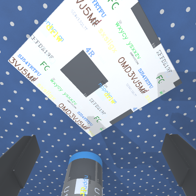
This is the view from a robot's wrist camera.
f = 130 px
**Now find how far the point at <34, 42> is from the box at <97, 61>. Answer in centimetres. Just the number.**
7.0

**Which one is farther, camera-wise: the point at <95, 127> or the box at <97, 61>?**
point at <95, 127>

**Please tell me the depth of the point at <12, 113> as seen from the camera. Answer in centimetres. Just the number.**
22.3

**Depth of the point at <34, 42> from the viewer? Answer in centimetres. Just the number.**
14.4

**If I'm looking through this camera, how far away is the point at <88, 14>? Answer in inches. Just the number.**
5.2

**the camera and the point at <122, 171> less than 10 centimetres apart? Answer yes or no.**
No.

